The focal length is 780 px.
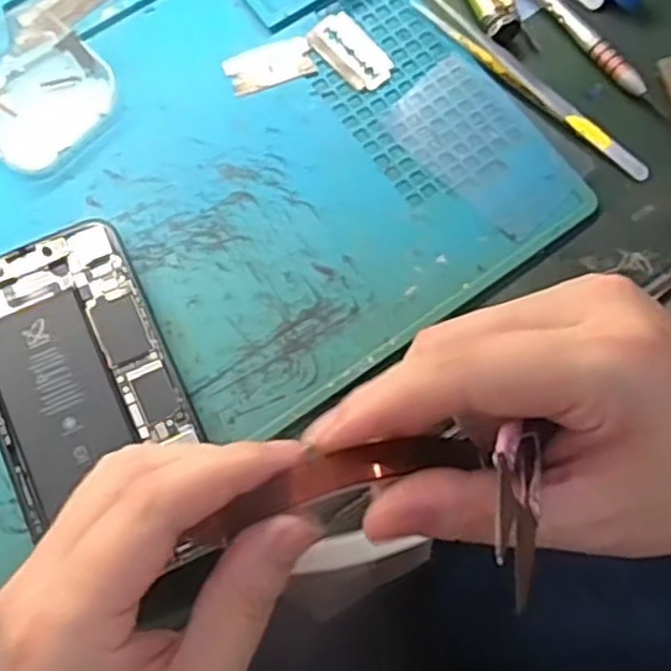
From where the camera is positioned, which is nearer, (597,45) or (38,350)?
(38,350)

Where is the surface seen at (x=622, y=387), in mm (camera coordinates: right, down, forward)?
(70, 13, 192)

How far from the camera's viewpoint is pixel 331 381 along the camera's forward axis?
32.3 cm

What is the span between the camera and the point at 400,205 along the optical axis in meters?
0.346

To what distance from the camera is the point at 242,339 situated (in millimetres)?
328

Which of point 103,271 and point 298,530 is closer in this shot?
point 298,530

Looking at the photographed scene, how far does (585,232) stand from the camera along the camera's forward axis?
344 mm

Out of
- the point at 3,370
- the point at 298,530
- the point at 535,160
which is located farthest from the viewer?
the point at 535,160

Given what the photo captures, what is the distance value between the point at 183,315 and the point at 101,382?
0.043 m

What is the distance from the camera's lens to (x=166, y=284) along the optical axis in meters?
0.335

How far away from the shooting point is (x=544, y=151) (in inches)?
13.94

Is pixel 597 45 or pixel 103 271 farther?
pixel 597 45

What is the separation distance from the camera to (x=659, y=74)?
1.195 ft

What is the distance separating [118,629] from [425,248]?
20.4 cm

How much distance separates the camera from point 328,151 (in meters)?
0.354

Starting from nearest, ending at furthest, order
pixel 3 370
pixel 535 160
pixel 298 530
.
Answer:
pixel 298 530
pixel 3 370
pixel 535 160

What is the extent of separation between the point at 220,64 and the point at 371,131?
7.8 cm

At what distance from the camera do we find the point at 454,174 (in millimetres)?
351

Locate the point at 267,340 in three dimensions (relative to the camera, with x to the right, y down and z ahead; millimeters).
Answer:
(-29, 2, 329)

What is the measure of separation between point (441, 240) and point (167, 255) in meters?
0.119

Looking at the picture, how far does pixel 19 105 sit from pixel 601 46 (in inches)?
10.53

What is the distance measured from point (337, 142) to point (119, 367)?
0.139m

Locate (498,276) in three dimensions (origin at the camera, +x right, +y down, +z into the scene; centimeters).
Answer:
(7.0, -2.5, 33.7)
